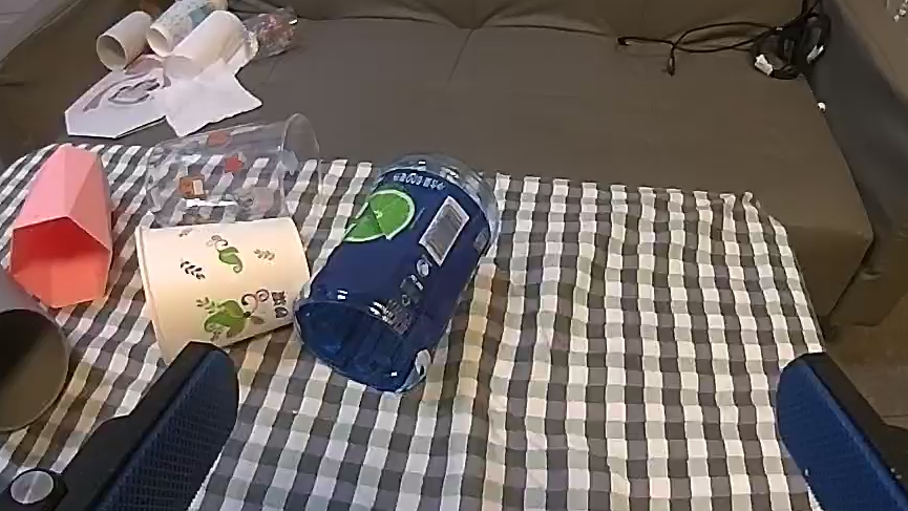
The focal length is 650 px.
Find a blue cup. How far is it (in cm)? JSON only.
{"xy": [402, 274], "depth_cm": 27.5}
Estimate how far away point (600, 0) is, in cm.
106.3
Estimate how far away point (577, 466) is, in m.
0.264
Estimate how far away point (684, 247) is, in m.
0.380
